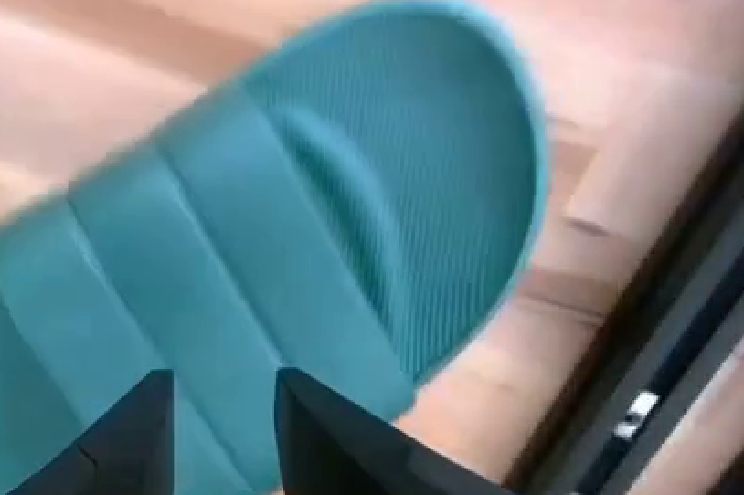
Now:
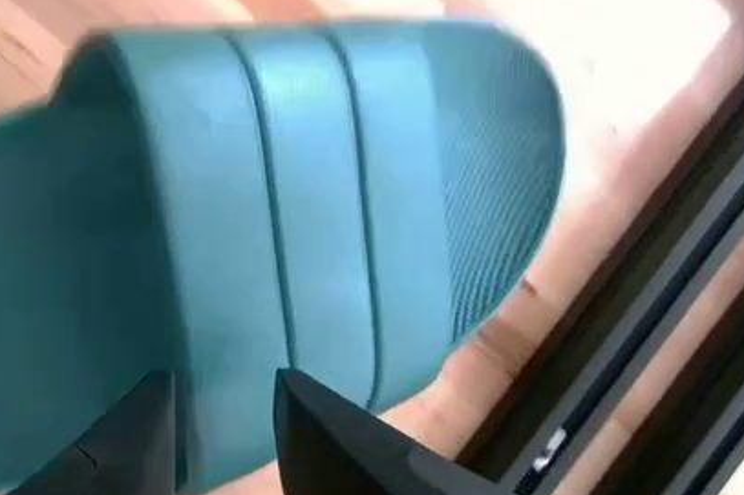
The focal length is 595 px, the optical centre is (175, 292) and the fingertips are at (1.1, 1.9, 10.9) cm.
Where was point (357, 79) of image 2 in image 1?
[188, 174]
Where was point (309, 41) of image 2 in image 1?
[145, 165]
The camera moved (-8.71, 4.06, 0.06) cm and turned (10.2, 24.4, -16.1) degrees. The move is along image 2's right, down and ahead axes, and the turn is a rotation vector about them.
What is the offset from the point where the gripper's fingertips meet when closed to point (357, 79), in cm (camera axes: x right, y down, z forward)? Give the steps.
Same point in image 1: (188, 174)
Lens distortion: small
With the camera's turn undone = (188, 174) rotated by (-10.2, -24.4, 16.1) degrees = (-54, 248)
Disparity in x = -54 − 357 = -411 px
Pixels from centre = -54 − 175 = -229 px
Depth = (focal length × move right − pixels from centre × move ahead) / disparity = (595 × (-8.71) − (-229) × 0.06) / (-411) = (-5182.45 − (-13.74)) / (-411) = -5168.71 / (-411) = 12.6 cm
Right of the camera = (x − centre x) × depth / focal length = (357 − 175) × 12.6 / 595 = 3.9 cm
Down from the camera = (y − centre y) × depth / focal length = (79 − 292) × 12.6 / 595 = -4.5 cm
Offset = (right, down, depth) − fingertips = (3.9, -4.5, 12.6) − (1.1, 1.9, 10.9) = (2.8, -6.4, 1.7) cm
Is that point where the fingertips would close? no
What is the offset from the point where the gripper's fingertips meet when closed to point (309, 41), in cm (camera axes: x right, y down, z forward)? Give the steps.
Same point in image 1: (145, 165)
Lens distortion: small
With the camera's turn undone = (145, 165) rotated by (-10.2, -24.4, 16.1) degrees = (-98, 224)
Disparity in x = -98 − 309 = -407 px
Pixels from centre = -98 − 175 = -273 px
Depth = (focal length × move right − pixels from centre × move ahead) / disparity = (595 × (-8.71) − (-273) × 0.06) / (-407) = (-5182.45 − (-16.38)) / (-407) = -5166.07 / (-407) = 12.7 cm
Right of the camera = (x − centre x) × depth / focal length = (309 − 175) × 12.7 / 595 = 2.9 cm
Down from the camera = (y − centre y) × depth / focal length = (41 − 292) × 12.7 / 595 = -5.4 cm
Offset = (right, down, depth) − fingertips = (2.9, -5.4, 12.7) − (1.1, 1.9, 10.9) = (1.8, -7.3, 1.8) cm
Is that point where the fingertips would close? no
